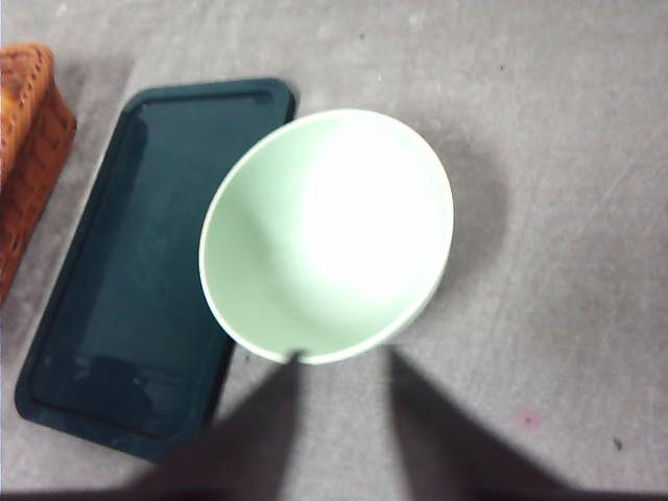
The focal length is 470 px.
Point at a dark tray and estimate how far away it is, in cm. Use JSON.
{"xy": [128, 359], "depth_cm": 31.2}
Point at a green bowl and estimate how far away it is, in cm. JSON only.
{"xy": [328, 229], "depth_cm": 30.2}
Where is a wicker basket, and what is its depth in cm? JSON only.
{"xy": [38, 122], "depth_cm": 37.4}
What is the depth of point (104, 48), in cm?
45.8
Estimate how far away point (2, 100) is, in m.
0.381
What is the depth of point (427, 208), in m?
0.249
